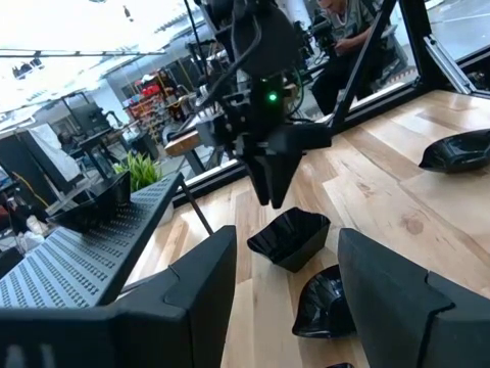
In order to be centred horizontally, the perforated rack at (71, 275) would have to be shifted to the right.
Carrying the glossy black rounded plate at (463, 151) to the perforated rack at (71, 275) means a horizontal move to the left in the frame.
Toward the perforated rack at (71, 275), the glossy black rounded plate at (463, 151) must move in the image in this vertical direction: down.
